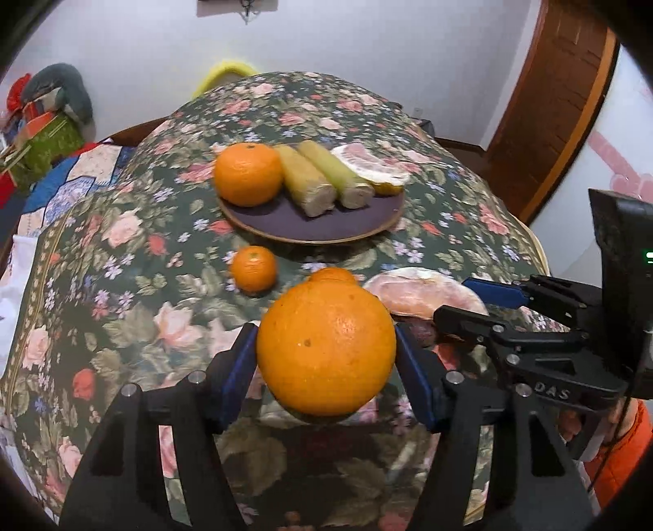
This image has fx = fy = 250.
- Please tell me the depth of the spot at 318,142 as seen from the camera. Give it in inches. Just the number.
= 14.3
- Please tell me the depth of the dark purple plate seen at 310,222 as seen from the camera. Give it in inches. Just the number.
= 8.8
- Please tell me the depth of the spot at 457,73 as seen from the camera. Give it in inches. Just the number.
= 48.6
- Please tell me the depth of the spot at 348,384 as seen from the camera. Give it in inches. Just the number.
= 3.4
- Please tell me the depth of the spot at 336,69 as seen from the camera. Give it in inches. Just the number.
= 44.7
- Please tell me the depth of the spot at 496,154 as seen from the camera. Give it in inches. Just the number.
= 66.8
